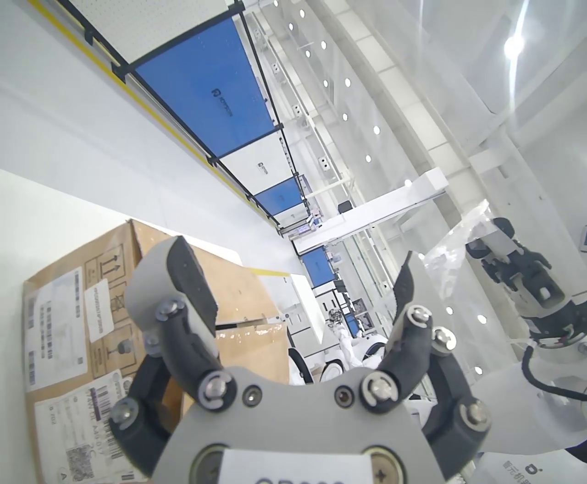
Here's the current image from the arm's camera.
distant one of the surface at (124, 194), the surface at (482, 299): The surface at (482, 299).
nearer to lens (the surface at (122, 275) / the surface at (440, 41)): The surface at (122, 275).
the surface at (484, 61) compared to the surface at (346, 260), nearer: The surface at (484, 61).
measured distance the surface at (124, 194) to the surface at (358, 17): 23.6 ft.
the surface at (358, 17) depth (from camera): 17.1 ft.
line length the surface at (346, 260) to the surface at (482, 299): 12.5 ft.
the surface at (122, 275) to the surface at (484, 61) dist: 19.5 ft.
